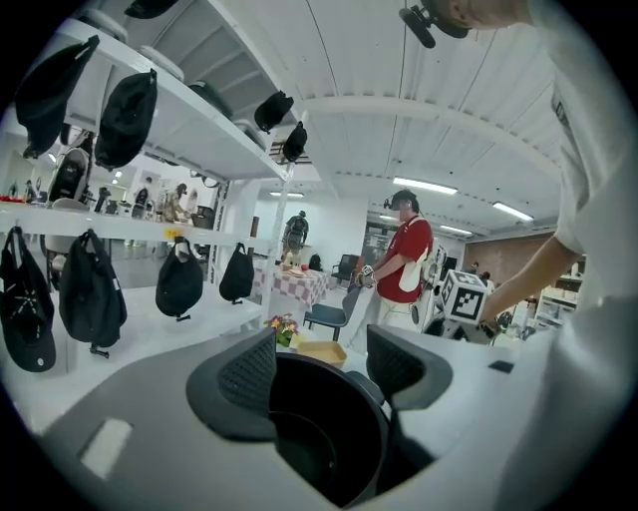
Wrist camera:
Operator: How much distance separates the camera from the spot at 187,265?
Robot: It's 0.376 meters away.
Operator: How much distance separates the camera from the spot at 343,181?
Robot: It's 3.633 meters away.
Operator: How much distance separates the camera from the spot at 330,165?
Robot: It's 3.090 meters away.
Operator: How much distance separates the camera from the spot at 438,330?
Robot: It's 0.262 meters away.
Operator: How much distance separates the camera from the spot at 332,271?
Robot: It's 4.154 meters away.
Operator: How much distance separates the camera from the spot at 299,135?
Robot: It's 0.784 meters away.
